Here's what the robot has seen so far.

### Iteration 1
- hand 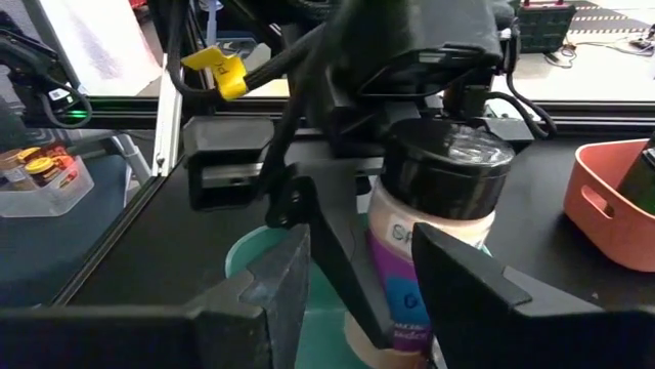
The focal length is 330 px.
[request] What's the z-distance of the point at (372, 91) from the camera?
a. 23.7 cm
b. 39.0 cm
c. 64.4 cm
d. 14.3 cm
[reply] d. 14.3 cm
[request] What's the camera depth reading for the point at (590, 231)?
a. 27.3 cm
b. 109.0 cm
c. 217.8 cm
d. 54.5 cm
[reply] a. 27.3 cm

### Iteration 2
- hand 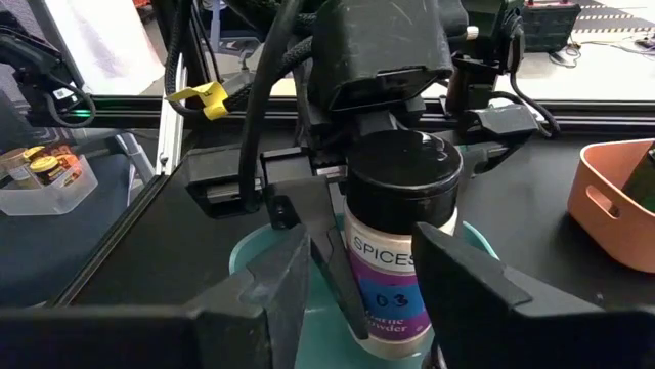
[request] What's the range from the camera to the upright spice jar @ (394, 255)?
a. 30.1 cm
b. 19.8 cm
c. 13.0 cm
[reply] c. 13.0 cm

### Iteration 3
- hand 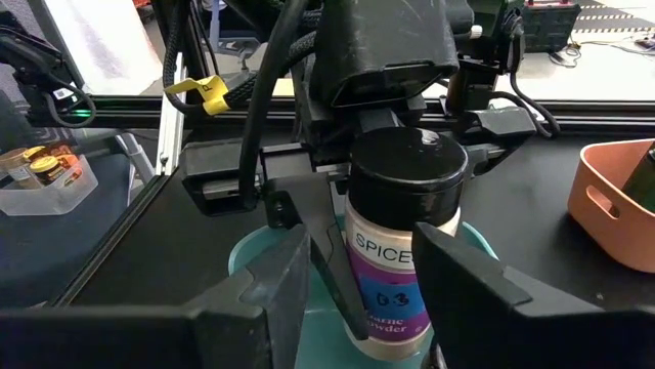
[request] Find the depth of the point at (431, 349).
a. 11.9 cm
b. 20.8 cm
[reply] b. 20.8 cm
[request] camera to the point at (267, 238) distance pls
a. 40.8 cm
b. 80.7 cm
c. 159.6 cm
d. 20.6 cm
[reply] d. 20.6 cm
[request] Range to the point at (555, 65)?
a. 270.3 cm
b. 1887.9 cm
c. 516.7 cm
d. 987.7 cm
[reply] a. 270.3 cm
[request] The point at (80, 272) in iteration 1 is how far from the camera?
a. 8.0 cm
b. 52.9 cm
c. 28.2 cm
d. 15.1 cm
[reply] c. 28.2 cm
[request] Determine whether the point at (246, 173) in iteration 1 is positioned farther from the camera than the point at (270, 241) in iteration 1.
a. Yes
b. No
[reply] b. No

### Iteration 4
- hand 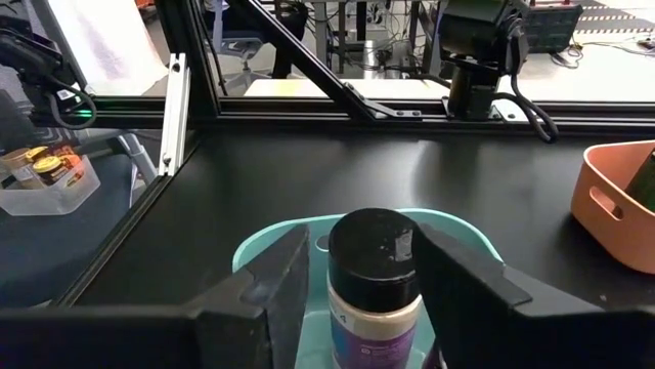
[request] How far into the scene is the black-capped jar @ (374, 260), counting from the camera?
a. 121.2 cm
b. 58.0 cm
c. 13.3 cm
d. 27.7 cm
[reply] c. 13.3 cm
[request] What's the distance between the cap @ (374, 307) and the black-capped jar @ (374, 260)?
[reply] 1.9 cm
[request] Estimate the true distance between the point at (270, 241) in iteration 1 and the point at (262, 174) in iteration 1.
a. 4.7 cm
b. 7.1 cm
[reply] b. 7.1 cm
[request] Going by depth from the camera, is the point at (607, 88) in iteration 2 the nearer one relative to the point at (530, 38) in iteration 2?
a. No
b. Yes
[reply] b. Yes
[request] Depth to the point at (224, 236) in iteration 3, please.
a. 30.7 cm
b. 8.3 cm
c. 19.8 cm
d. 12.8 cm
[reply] a. 30.7 cm
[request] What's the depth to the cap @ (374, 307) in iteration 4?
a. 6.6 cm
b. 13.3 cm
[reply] b. 13.3 cm
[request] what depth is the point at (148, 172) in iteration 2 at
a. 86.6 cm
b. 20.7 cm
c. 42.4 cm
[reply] a. 86.6 cm
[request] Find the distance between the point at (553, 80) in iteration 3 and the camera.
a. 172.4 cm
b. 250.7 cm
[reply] b. 250.7 cm
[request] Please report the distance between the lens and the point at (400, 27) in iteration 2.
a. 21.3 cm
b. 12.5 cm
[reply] b. 12.5 cm
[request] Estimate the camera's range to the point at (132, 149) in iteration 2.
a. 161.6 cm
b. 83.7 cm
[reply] b. 83.7 cm
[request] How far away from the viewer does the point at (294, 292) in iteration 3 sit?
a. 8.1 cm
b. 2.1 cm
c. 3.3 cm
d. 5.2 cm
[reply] a. 8.1 cm
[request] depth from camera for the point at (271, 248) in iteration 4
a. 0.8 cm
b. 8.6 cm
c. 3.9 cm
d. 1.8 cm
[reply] b. 8.6 cm
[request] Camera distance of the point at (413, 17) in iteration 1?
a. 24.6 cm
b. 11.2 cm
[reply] b. 11.2 cm
